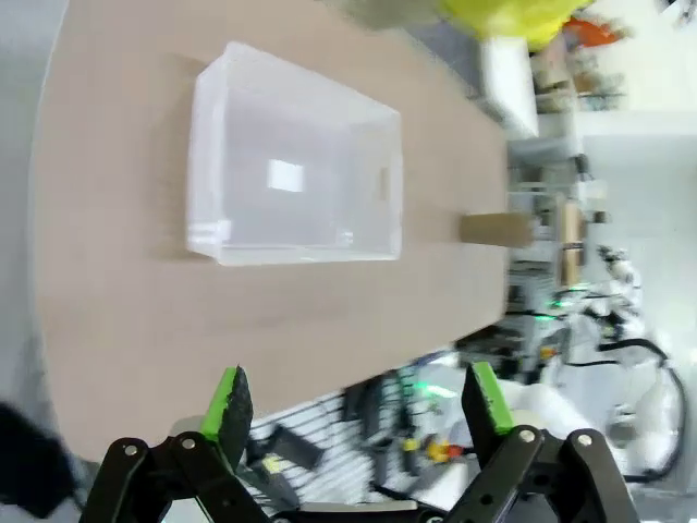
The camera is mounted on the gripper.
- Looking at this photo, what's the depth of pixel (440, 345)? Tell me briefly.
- The camera is 0.834 m from pixel (440, 345).
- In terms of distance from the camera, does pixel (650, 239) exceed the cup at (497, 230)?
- yes
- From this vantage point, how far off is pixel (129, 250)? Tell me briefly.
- Close to 0.339 m.
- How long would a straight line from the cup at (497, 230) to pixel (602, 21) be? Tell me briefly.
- Just about 4.276 m.
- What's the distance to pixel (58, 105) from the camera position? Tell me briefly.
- Roughly 0.265 m.
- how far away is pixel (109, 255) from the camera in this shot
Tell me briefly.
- I'd estimate 0.324 m.
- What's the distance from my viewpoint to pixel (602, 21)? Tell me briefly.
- Its depth is about 3.093 m.
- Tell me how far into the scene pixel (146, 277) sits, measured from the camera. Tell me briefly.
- I'd estimate 0.356 m.
